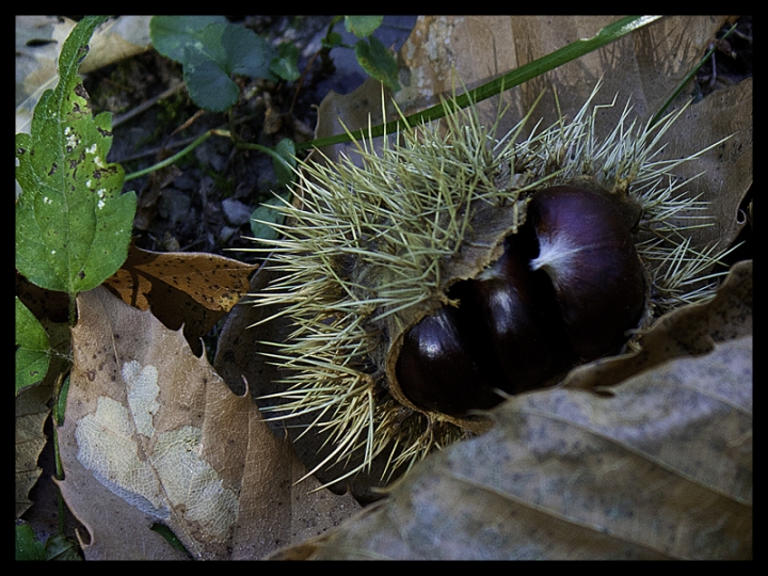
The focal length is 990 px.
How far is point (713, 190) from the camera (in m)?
0.191
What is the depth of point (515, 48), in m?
0.207
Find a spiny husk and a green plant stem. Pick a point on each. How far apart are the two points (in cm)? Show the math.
Spiny husk: pixel (433, 244), depth ≈ 16.2 cm
Green plant stem: pixel (501, 80), depth ≈ 19.1 cm
Offset in the image plane ≈ 3.6 cm
Depth offset = 19.1 - 16.2 = 2.9 cm
Distance = sqrt(offset in the image plane^2 + depth offset^2) = sqrt(3.6^2 + 2.9^2) = 4.6 cm
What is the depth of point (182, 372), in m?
0.176
